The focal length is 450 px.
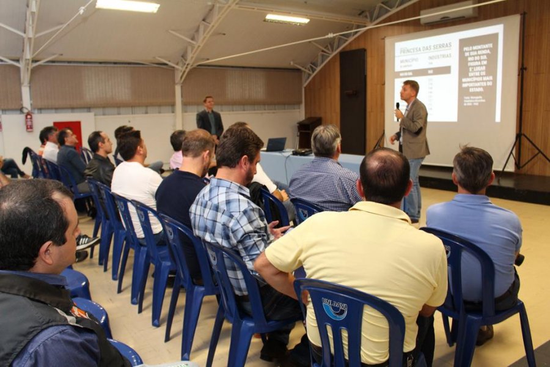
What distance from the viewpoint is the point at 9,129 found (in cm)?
812

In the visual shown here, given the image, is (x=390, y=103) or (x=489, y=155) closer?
(x=489, y=155)

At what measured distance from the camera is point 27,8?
680cm

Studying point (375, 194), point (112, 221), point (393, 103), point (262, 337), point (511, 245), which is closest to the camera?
point (375, 194)

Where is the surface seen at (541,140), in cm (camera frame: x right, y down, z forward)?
(409, -66, 695)

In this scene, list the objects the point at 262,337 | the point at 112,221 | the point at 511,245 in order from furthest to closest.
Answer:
the point at 112,221
the point at 262,337
the point at 511,245

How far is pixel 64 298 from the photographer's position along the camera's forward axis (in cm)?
104

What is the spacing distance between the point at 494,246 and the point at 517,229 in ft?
0.44

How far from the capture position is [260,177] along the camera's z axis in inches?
137

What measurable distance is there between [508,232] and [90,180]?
321cm

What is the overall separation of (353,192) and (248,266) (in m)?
1.03

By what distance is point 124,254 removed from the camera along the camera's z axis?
140 inches

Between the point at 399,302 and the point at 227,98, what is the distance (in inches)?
378

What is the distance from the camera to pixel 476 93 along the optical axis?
730 centimetres

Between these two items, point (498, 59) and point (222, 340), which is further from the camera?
point (498, 59)

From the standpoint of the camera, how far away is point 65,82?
8.61 meters

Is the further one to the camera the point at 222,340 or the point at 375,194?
the point at 222,340

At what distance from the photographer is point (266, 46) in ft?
32.5

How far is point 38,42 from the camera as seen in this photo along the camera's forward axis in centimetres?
769

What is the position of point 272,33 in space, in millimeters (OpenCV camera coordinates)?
(-44, -3098, 9406)

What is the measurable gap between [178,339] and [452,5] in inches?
281

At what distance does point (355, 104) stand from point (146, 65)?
15.0 feet

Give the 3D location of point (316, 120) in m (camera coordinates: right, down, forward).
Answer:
(1.01, -1.54, 11.05)
